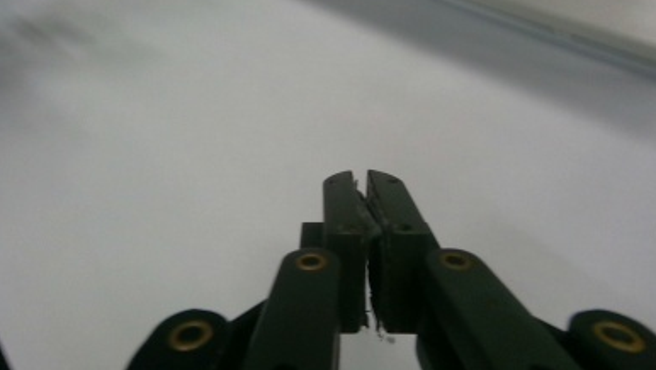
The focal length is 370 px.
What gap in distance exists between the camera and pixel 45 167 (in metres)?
0.227

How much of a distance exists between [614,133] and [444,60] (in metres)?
0.093

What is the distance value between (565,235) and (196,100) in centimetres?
21.5

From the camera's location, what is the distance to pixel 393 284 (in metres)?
0.077

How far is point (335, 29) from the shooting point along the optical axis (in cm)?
24.7

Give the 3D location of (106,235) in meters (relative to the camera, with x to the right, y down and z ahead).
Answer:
(-0.117, 0.027, 0.195)

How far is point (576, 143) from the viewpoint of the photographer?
0.575 ft

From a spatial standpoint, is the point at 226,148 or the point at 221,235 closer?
the point at 221,235

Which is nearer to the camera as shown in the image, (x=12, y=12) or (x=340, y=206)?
(x=340, y=206)

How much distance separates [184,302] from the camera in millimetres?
171

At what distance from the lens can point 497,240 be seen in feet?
0.526

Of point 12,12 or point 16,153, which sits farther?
point 12,12

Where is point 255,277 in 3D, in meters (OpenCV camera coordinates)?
(-0.033, 0.043, 0.171)

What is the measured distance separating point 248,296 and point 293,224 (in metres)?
0.038

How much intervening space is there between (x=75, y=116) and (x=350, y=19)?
0.645 ft

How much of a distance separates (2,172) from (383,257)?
26.5 centimetres

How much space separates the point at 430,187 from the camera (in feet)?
0.584

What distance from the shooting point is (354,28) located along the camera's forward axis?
0.244m

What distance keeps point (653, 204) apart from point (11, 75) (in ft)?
1.347

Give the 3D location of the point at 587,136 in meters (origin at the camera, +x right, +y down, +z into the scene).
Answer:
(0.125, -0.023, 0.176)

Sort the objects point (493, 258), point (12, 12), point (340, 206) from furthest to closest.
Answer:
point (12, 12)
point (493, 258)
point (340, 206)

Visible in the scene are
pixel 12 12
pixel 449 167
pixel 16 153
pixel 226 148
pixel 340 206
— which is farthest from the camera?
pixel 12 12

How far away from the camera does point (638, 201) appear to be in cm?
15.8
